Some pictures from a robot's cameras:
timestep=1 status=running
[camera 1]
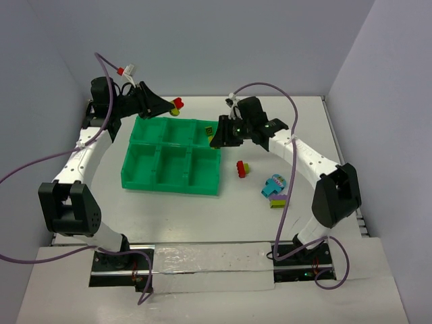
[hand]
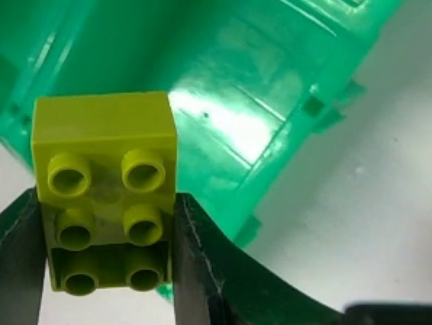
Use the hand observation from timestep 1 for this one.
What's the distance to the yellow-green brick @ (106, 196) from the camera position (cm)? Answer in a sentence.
The image puts the yellow-green brick @ (106, 196) at a depth of 12.9 cm.
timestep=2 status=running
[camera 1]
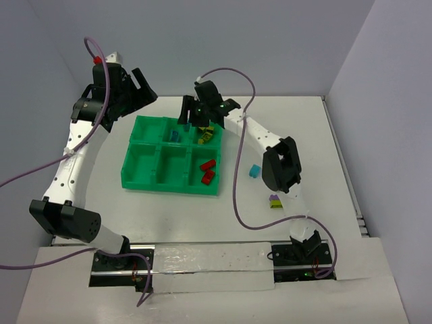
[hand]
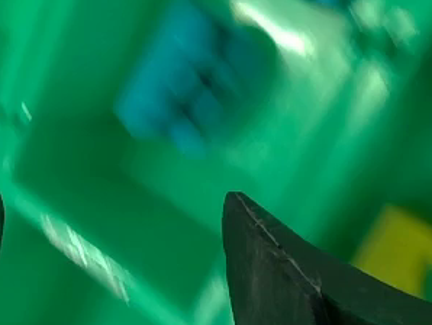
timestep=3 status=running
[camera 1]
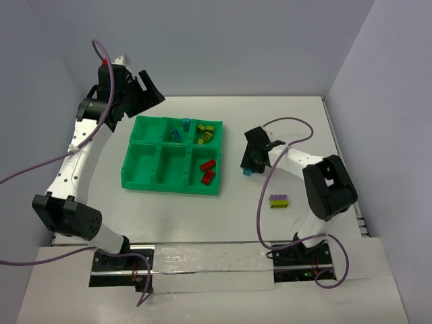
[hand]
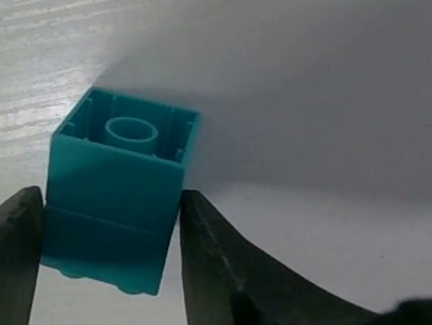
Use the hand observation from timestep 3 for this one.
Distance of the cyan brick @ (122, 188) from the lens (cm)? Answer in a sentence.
The cyan brick @ (122, 188) lies at roughly 13.1 cm from the camera.
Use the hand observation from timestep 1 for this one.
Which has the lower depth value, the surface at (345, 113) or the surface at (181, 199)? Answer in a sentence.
Of the surface at (345, 113) and the surface at (181, 199), the one in front from the camera's view is the surface at (181, 199).
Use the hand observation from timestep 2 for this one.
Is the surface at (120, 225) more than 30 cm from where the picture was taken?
No
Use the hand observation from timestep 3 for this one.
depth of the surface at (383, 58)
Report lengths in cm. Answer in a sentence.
From where the picture was taken, the surface at (383, 58) is about 14.3 cm away.
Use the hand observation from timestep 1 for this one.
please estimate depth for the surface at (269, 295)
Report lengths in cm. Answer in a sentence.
Along the camera's viewing axis, the surface at (269, 295) is 8.5 cm out.
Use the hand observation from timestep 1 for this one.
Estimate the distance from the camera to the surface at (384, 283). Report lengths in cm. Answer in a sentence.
From where the picture was taken, the surface at (384, 283) is about 30.1 cm away.
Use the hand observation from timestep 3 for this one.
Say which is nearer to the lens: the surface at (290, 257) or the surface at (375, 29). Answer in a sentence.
Comparing how far the surface at (290, 257) and the surface at (375, 29) are from the camera, the nearer is the surface at (375, 29).
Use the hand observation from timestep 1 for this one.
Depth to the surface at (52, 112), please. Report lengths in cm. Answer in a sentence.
Relative to the camera, the surface at (52, 112) sits at a depth of 12.6 cm.
